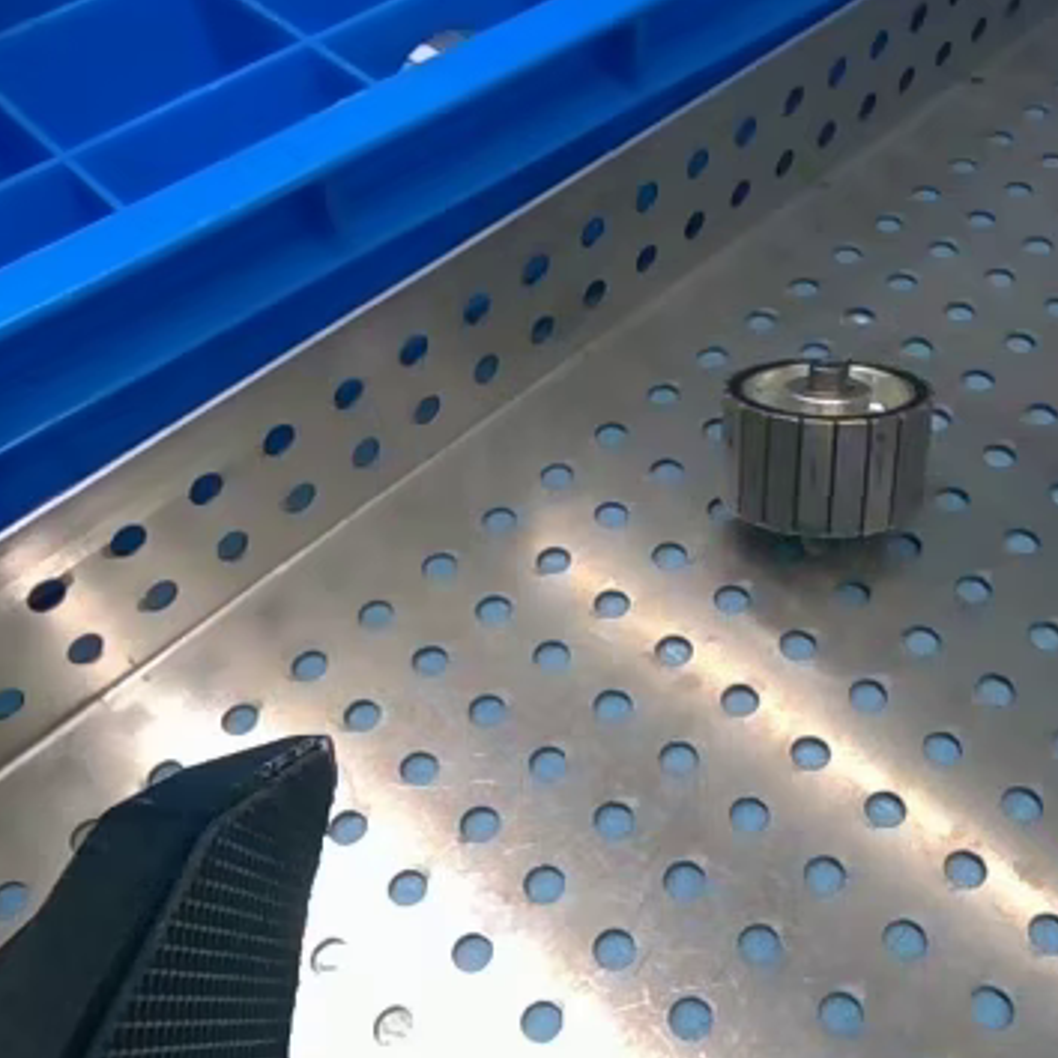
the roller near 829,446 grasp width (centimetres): 3.6
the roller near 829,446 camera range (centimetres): 20.5
